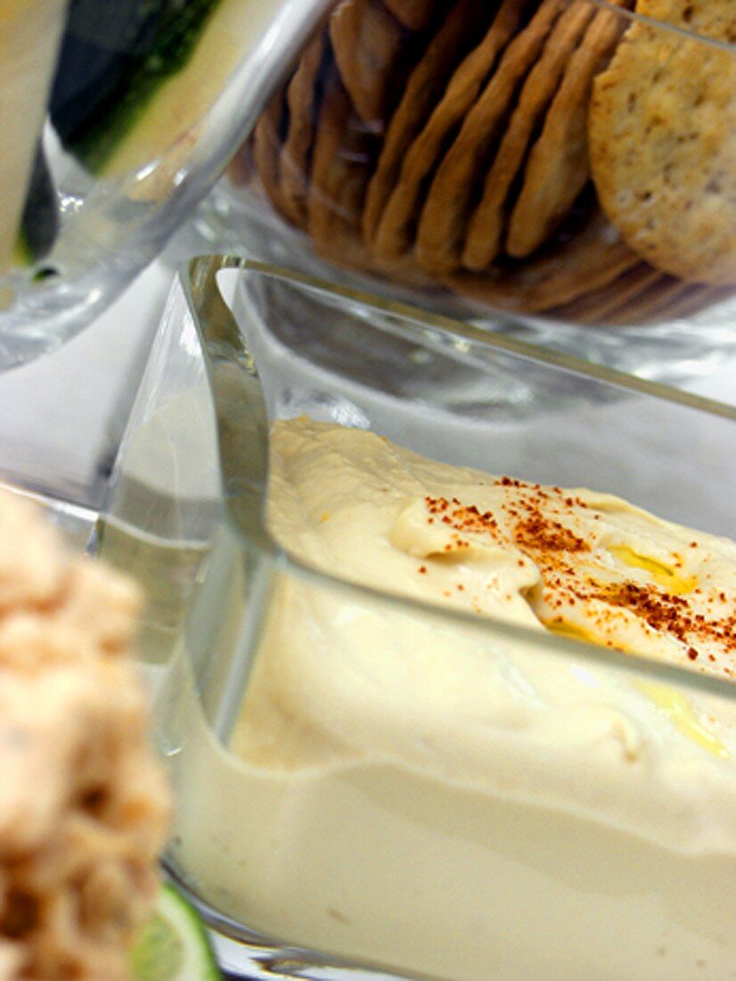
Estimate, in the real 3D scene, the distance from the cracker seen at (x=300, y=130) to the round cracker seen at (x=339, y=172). 0.012 m
